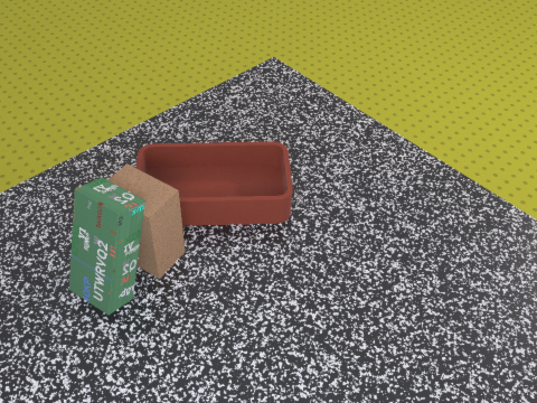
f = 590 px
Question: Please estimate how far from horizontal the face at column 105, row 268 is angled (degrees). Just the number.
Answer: 71

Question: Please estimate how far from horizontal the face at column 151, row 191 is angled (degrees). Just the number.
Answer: 0

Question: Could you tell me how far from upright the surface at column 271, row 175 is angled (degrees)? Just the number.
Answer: 90

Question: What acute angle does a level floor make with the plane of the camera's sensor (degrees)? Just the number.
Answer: 43

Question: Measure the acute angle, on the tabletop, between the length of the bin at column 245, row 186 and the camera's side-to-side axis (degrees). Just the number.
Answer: 3

